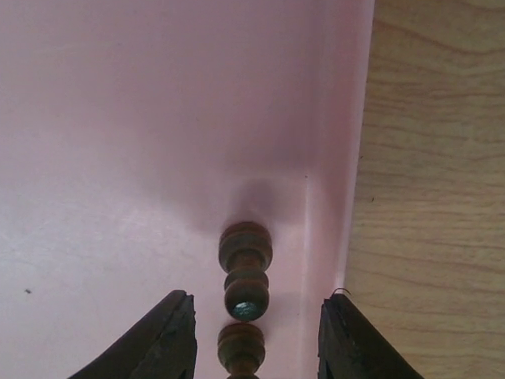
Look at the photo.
Along where the gripper points, the separation between its tips and the pink tray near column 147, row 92 is 25 mm.
Compared with the fingertips, the pink tray sits off to the side by 29 mm to the left.
